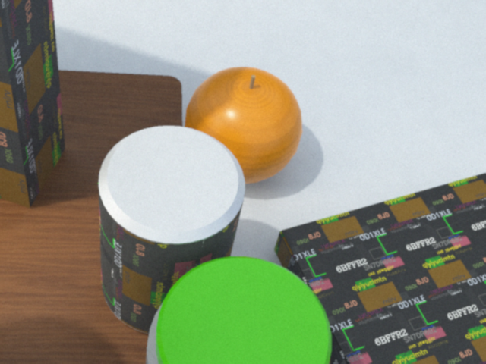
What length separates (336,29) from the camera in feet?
2.082

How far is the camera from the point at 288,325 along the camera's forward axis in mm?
358

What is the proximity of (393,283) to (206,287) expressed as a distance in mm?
151

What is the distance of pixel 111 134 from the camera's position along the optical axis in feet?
1.762

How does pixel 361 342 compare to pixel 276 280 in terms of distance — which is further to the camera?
pixel 361 342

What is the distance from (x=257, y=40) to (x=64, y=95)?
161mm

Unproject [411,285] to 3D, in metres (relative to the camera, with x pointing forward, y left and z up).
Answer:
(0.469, -0.103, -0.063)

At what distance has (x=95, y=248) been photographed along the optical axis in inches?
18.94

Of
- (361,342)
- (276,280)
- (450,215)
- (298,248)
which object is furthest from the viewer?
(450,215)

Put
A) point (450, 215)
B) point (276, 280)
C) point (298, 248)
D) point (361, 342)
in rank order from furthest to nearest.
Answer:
point (450, 215)
point (298, 248)
point (361, 342)
point (276, 280)

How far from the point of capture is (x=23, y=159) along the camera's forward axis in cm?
45.3

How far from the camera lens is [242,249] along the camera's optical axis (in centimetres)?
49.5

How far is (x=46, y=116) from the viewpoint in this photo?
18.43 inches

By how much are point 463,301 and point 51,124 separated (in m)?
0.277

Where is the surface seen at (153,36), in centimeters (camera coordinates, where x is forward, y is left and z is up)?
(60.1, 7.0, 11.4)

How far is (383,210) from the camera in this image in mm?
500

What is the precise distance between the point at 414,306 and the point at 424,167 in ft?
0.435

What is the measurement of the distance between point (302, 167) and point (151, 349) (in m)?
0.219

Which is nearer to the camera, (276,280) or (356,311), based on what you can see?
(276,280)

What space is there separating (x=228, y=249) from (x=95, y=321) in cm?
10.2

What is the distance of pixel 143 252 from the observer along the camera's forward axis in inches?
14.82

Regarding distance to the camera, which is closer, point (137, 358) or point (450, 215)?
point (137, 358)

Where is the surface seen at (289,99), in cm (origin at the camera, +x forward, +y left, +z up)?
(49.1, -3.0, 5.3)
